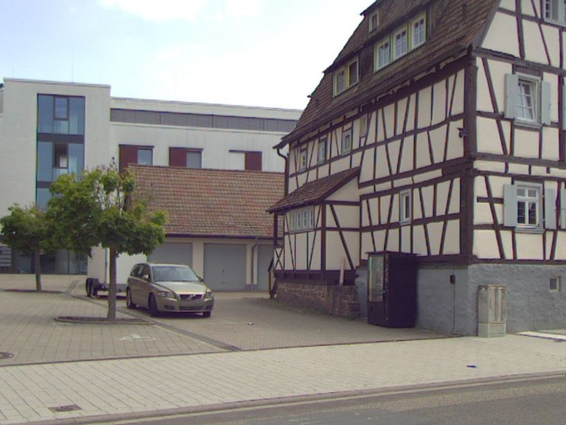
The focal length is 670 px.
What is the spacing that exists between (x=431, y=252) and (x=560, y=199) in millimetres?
3689

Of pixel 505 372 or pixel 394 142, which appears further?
pixel 394 142

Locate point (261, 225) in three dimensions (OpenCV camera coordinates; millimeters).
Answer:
(-1064, 626, 33131)

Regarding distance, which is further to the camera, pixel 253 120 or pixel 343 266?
pixel 253 120

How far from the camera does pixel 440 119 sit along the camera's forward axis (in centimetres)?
1713

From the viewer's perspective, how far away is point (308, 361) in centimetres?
1071

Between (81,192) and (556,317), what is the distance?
491 inches

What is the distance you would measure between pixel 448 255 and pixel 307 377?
8.16 m

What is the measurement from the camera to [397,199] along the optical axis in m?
19.0

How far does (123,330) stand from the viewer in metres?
12.8

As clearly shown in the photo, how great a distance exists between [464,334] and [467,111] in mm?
5077

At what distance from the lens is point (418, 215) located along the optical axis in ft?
59.4

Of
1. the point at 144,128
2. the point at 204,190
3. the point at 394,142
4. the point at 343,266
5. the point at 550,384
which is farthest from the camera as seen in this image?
the point at 144,128

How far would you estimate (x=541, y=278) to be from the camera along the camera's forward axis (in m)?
17.5

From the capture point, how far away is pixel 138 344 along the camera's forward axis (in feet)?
37.2

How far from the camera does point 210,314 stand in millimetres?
16719

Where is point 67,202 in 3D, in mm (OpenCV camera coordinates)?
(-5020, -214, 15310)

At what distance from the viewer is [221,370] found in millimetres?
9587

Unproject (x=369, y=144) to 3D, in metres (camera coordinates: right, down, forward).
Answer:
(2.59, -1.94, 20.62)

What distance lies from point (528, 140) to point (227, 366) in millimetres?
10925

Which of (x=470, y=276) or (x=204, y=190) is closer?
(x=470, y=276)

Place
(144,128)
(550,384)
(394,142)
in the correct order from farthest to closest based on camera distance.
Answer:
1. (144,128)
2. (394,142)
3. (550,384)

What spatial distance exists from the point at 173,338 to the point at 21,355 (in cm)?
330
